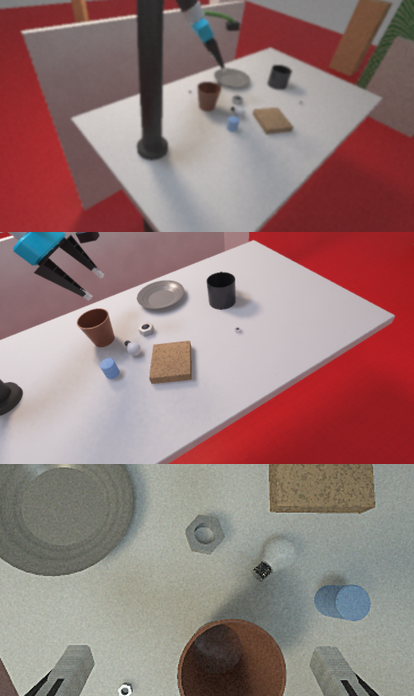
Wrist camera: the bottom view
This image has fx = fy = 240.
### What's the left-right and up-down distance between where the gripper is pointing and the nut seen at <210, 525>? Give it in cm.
1.0 cm right, 0.8 cm up.

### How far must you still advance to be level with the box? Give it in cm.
About 21.3 cm.

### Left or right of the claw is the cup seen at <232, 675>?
Right.

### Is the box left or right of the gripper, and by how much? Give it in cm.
13.4 cm right.

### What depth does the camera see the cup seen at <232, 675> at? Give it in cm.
About 25.4 cm.

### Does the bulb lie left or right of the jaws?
Right.

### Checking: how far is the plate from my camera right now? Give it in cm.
About 26.6 cm.

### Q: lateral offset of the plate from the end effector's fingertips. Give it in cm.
16.6 cm left.

